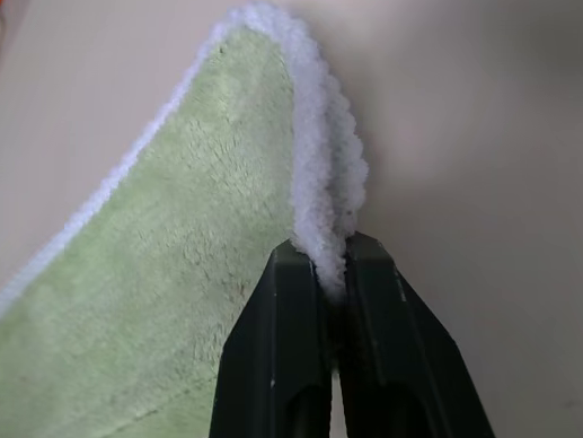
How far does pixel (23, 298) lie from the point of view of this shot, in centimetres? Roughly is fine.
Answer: approximately 21 cm
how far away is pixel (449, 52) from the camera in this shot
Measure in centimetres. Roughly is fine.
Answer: approximately 10 cm
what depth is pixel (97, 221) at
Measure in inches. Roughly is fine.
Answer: approximately 7 in
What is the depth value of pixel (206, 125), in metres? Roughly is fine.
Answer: approximately 0.14 m
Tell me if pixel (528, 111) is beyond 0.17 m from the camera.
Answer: no
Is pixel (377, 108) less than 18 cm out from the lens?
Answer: yes
